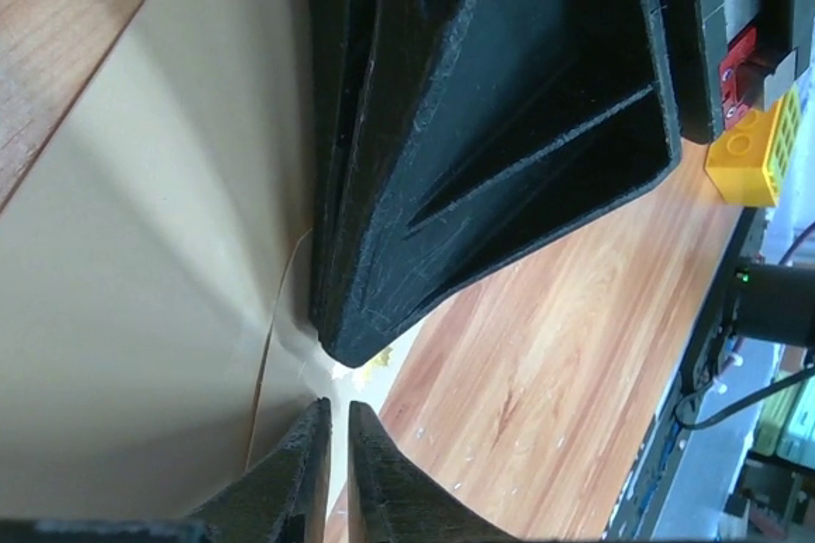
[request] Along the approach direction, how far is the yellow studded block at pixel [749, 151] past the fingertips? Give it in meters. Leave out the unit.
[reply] 0.243
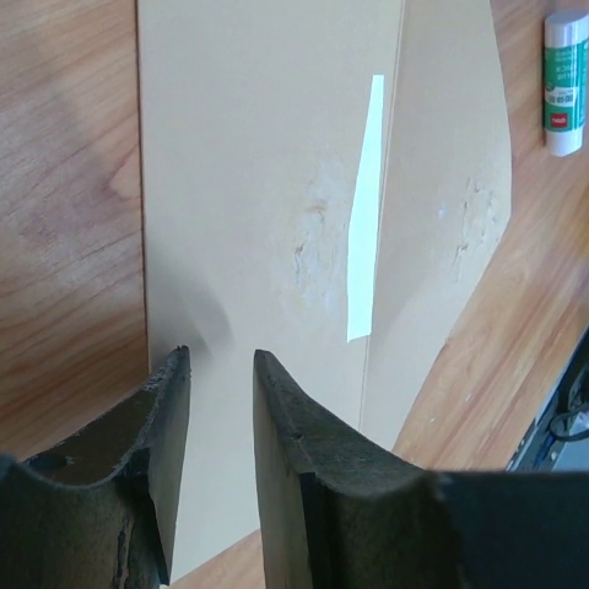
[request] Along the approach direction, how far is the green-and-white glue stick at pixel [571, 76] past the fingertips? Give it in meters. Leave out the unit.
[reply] 0.184
